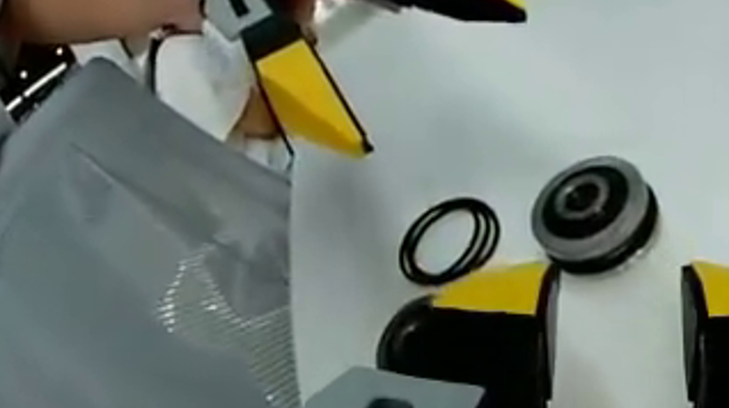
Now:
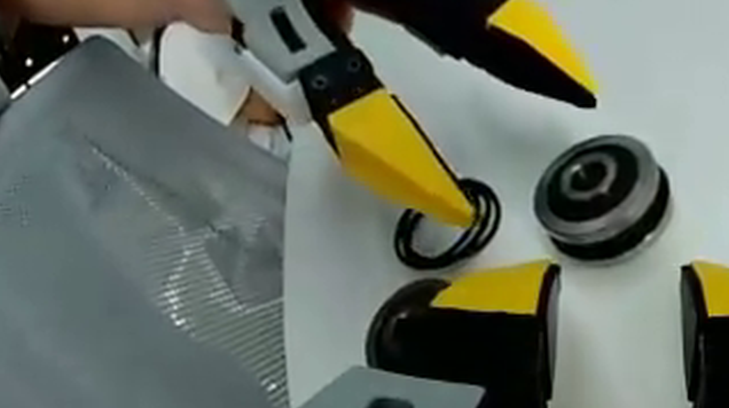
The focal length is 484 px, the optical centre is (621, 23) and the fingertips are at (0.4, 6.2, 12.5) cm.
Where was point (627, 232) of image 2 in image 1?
[618, 248]
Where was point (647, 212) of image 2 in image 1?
[637, 228]
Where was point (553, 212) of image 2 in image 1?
[549, 230]
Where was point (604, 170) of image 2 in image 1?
[596, 191]
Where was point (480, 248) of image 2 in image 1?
[481, 264]
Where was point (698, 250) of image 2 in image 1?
[695, 254]
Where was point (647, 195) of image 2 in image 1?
[637, 214]
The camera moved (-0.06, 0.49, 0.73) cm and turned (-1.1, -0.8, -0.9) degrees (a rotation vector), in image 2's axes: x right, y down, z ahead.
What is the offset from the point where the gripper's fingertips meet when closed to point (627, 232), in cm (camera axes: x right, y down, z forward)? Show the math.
Same point in image 1: (618, 248)
Lens distortion: too large to triangulate
Depth by eye: about 13.2 cm
Right of the camera: about 0.2 cm
Down from the camera: about 6.1 cm
From the fingertips = (right, down, depth) - fingertips = (0.2, 6.1, 13.2) - (0.4, 6.2, 12.5) = (-0.2, -0.1, 0.7) cm
Between the fingers? maybe
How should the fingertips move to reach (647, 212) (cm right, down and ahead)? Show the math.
Same point in image 1: (637, 228)
Lens distortion: small
Without the rotation = (637, 228) rotated by (1.1, 0.8, 0.9) degrees = (640, 218)
Disparity in x = 640 - 647 = -7 px, too small to triangulate
Depth by eye: about 13.5 cm
Right of the camera: about 0.8 cm
Down from the camera: about 5.6 cm
From the fingertips = (right, down, depth) - fingertips = (0.8, 5.6, 13.5) - (0.4, 6.2, 12.5) = (0.4, -0.6, 1.0) cm
Between the fingers? maybe
